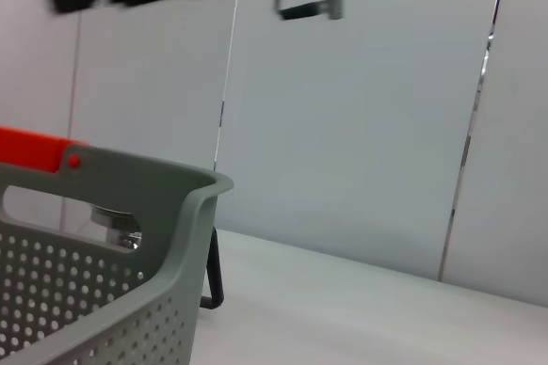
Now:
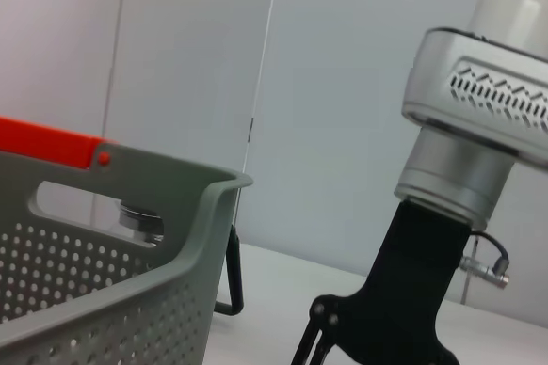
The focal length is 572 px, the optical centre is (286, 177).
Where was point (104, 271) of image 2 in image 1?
[79, 278]
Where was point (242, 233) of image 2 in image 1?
[217, 219]
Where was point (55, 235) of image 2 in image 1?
[25, 242]
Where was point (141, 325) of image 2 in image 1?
[125, 347]
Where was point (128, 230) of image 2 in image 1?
[100, 227]
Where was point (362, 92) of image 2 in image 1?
[335, 72]
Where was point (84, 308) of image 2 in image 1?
[64, 344]
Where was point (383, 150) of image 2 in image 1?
[357, 131]
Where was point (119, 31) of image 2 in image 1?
[81, 19]
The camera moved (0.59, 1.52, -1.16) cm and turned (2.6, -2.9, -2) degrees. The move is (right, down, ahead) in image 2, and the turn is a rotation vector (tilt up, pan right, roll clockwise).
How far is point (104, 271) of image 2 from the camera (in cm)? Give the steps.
Same point in image 1: (79, 278)
Lens distortion: small
Without the rotation = (79, 278) rotated by (-2.6, 2.9, 2) degrees = (106, 296)
Shift in y = 296 - 271 = 25 px
Pixels from centre = 296 - 177 = 119 px
Depth = (focal length · move down - pixels from centre · move ahead) / shift = (572 · 1.52 - 119 · (-1.16)) / 25 = (869.44 - (-138.04)) / 25 = 1007.48 / 25 = 40.3 cm
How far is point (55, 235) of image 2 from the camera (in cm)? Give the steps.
Same point in image 1: (25, 242)
Lens distortion: small
Without the rotation = (25, 242) rotated by (-2.6, 2.9, 2) degrees = (55, 258)
Shift in y = 258 - 235 = 23 px
Pixels from centre = 258 - 177 = 81 px
Depth = (focal length · move down - pixels from centre · move ahead) / shift = (572 · 1.52 - 81 · (-1.16)) / 23 = (869.44 - (-93.96)) / 23 = 963.4 / 23 = 41.9 cm
